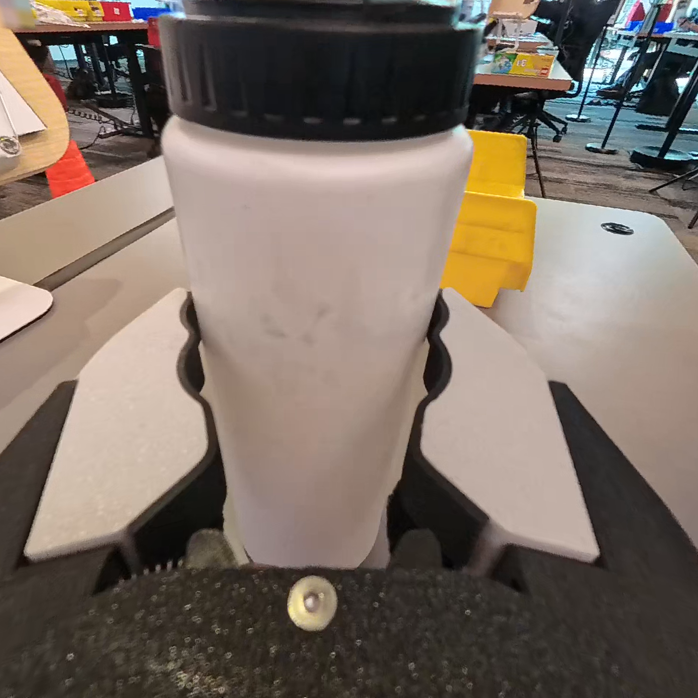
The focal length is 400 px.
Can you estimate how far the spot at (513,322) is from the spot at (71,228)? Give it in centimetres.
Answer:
Close to 47.8 centimetres.
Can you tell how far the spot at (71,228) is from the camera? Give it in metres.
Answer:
About 0.432 metres.
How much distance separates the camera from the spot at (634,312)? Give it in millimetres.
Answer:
I'd say 375 millimetres.
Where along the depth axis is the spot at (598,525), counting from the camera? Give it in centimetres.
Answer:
The camera is 6.6 centimetres from the spot at (598,525).
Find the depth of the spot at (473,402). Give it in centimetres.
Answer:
Roughly 8.6 centimetres from the viewpoint.
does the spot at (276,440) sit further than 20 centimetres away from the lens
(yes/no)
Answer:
no
